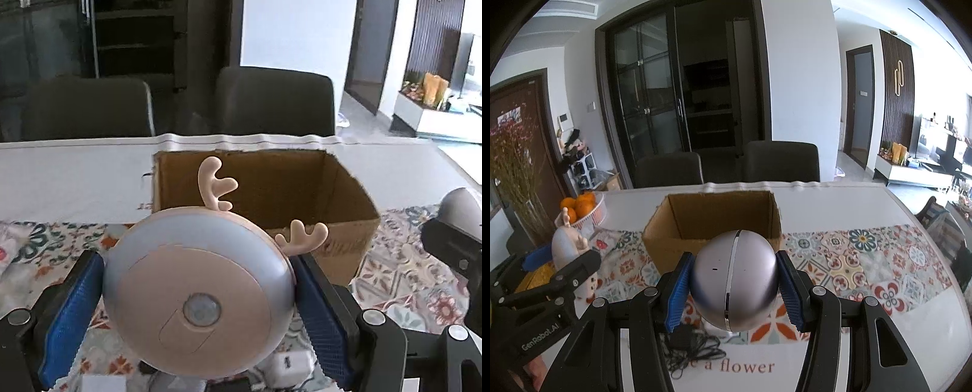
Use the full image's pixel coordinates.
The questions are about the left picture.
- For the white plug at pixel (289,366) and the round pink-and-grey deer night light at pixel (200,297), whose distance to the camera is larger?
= white plug
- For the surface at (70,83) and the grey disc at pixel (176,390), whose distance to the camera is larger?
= surface at (70,83)
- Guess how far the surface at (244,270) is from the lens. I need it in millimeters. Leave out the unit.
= 93
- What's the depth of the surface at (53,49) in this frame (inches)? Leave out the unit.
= 51.0
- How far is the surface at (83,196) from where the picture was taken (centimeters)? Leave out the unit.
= 52.2
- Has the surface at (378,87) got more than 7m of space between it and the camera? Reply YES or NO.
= NO
